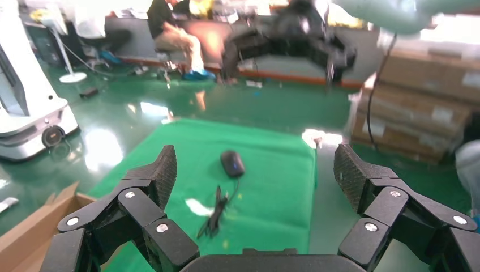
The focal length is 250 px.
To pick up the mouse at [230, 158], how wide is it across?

around 5.3 centimeters

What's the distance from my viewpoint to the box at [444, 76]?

around 141.7 centimeters

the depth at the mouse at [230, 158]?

around 68.5 centimeters

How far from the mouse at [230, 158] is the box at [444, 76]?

around 147.4 centimeters

